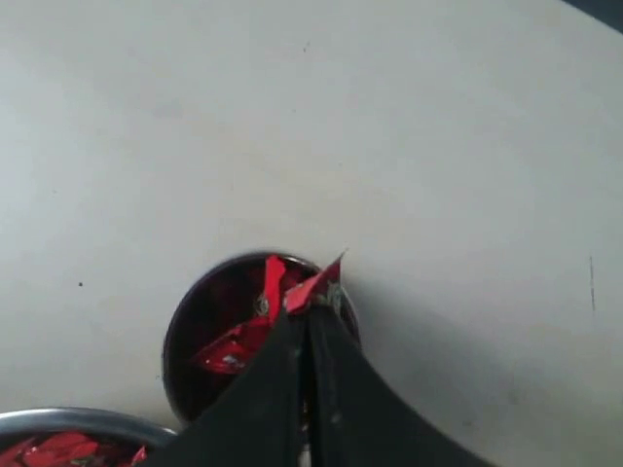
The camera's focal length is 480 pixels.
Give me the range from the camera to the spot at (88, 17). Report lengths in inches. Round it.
The camera is 10 inches from the spot at (88, 17).
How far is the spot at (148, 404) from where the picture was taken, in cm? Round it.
It's roughly 22 centimetres from the lens.
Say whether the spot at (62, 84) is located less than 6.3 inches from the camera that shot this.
no
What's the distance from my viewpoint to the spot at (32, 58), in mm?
Somewhere near 247 millimetres.
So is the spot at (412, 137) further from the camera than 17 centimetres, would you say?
yes
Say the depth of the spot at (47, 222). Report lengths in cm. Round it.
About 23 centimetres.
